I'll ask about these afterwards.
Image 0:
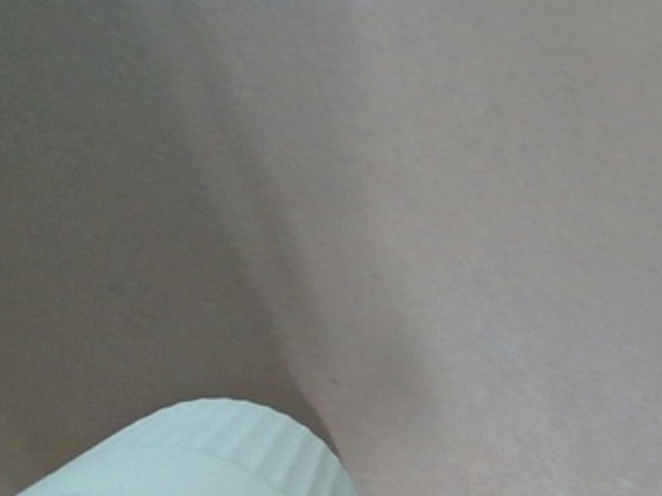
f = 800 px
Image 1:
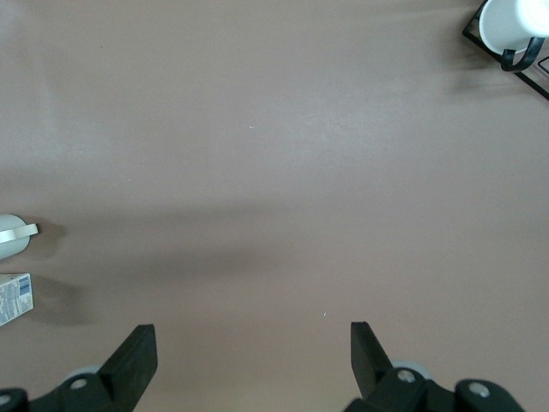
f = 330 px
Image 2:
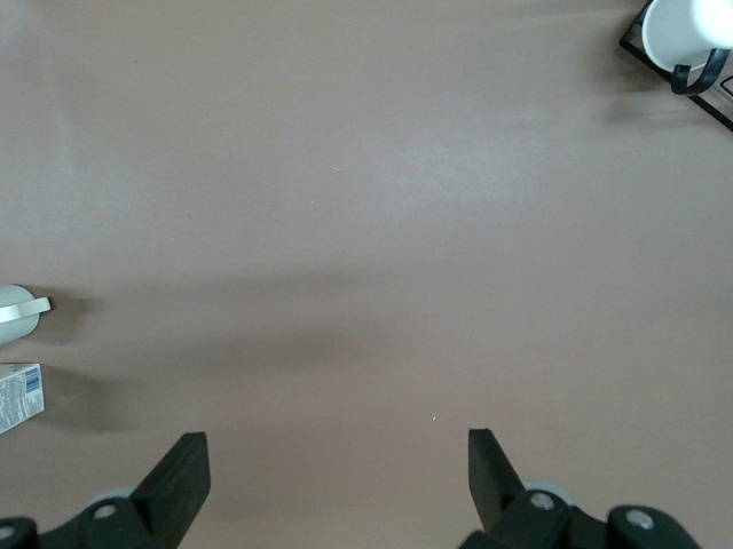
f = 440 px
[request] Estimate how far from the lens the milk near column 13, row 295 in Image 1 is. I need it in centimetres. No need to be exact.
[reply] 59
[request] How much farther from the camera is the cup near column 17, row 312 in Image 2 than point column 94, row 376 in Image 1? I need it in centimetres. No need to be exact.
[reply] 44
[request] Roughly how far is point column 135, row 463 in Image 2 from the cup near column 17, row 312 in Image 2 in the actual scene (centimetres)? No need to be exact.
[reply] 27
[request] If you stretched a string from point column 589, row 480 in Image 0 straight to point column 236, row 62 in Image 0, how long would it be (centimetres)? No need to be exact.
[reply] 14
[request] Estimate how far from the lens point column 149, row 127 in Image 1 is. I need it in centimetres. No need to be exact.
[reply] 58
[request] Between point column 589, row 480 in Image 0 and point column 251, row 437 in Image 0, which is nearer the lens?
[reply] point column 251, row 437 in Image 0
